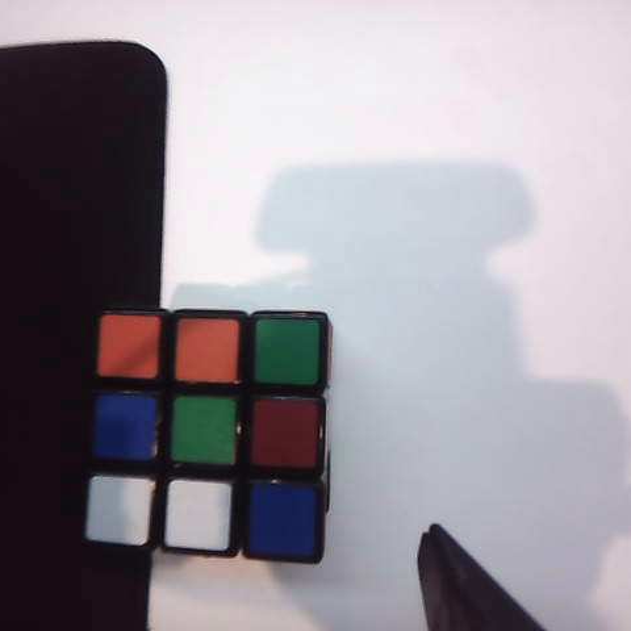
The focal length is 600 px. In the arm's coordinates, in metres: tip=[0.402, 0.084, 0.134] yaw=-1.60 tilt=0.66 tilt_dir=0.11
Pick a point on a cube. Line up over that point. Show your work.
Cube: pixel (199, 505)
Going straight down, the gripper lands at: (241, 492)
Gap right in the picture ≈ -0.010 m
Gap up in the picture ≈ -0.003 m
Picture right, in the arm's axes = (cos(yaw), sin(yaw)) = (cos(-1.60), sin(-1.60)) = (-0.029, -1.000)
Picture up, in the arm's axes = (-sin(yaw), cos(yaw)) = (1.000, -0.029)
Move = gap right × picture right + gap up × picture up = -0.010 × (-0.029, -1.000) + (-0.003) × (1.000, -0.029) = (-0.003, 0.010) m
Goal = tip + move = (0.402, 0.084) + (-0.003, 0.010) = (0.399, 0.094) m
Length of the move = √((-0.003)² + 0.010²) = 0.010 m
Lined up before the move (within 0.02 m)? 0.010 < 0.02, so yes
